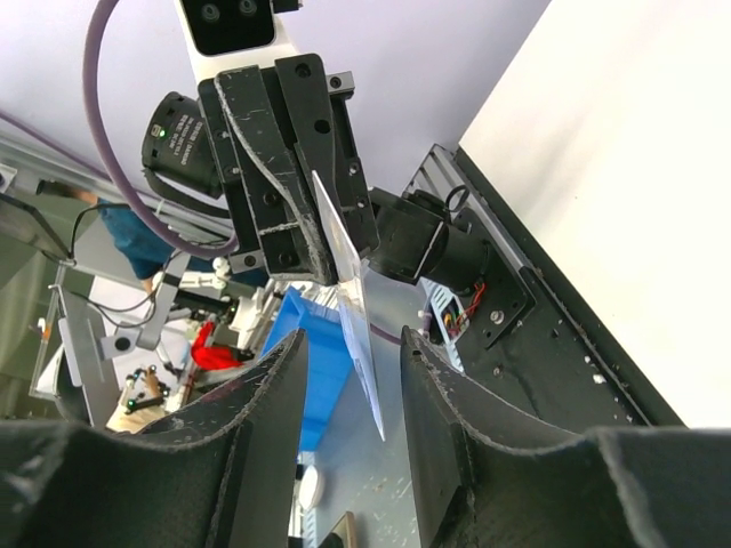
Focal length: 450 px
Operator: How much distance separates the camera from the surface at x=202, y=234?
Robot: Approximately 74.8 cm.
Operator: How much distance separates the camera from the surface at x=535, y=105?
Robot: Approximately 51.8 cm.
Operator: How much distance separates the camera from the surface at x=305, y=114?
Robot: Approximately 20.0 cm.
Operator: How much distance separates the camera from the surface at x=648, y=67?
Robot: Approximately 38.5 cm.
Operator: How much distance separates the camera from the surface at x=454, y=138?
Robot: Approximately 73.5 cm.
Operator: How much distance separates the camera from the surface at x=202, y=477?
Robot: Approximately 4.9 cm.
